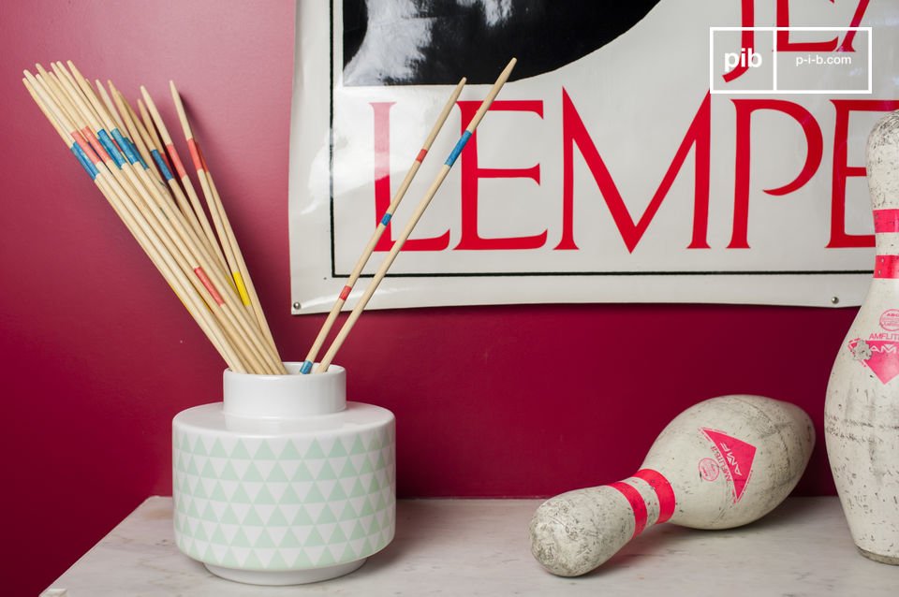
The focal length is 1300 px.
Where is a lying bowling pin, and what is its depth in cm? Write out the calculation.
Position in the image: (682, 482)
Endpoints: (533, 552), (811, 423)
Span in the image = sqrt((811 - 533)^2 + (552 - 423)^2) = 306 px
Actual span ≈ 27.3 cm
Distance = focal length * actual span / span in the image = 1300 * 27.3 / 306 = 116.0 cm
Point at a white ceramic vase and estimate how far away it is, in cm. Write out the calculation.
Position in the image: (283, 479)
Endpoints: (174, 496), (393, 460)
Span in the image = sqrt((393 - 174)^2 + (496 - 460)^2) = 222 px
Actual span ≈ 18.3 cm
Distance = focal length * actual span / span in the image = 1300 * 18.3 / 222 = 107.2 cm
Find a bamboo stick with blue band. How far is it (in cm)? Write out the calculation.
Position in the image: (413, 218)
Endpoints: (317, 372), (514, 61)
Span in the image = sqrt((514 - 317)^2 + (372 - 61)^2) = 368 px
Actual span ≈ 32.0 cm
Distance = focal length * actual span / span in the image = 1300 * 32.0 / 368 = 113.0 cm
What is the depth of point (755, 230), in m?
1.295
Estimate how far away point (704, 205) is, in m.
1.293
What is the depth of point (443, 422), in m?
1.316
